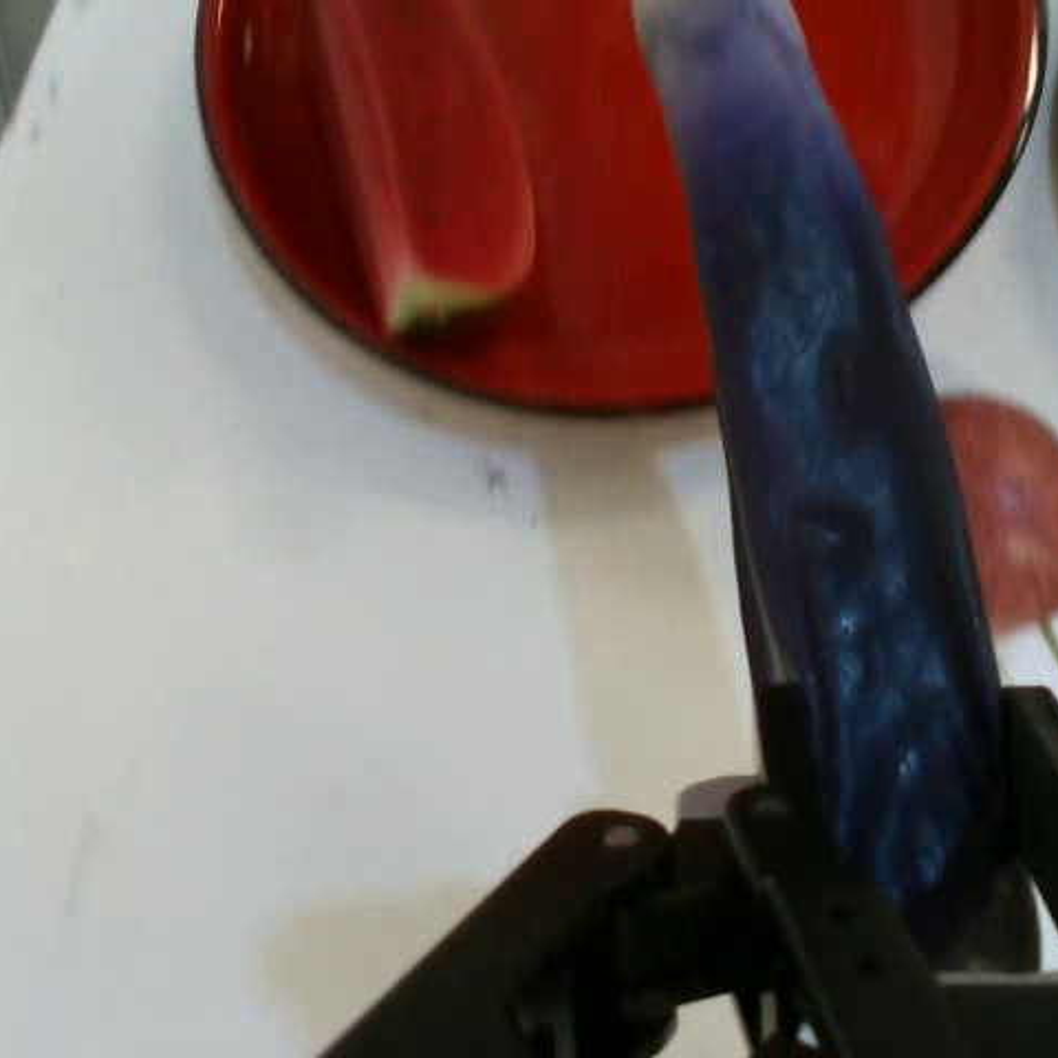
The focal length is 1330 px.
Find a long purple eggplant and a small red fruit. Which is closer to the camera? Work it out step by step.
Long purple eggplant: pixel (827, 466), depth ≈ 17.8 cm
Small red fruit: pixel (1041, 516), depth ≈ 32.6 cm
Compare the depths: 17.8 < 32.6
Answer: long purple eggplant
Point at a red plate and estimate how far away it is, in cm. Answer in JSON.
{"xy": [620, 333], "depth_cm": 39.1}
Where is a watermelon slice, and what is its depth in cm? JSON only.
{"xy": [426, 153], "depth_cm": 34.4}
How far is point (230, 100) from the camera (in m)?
0.390
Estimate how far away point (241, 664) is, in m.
0.380
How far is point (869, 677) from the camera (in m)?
0.171
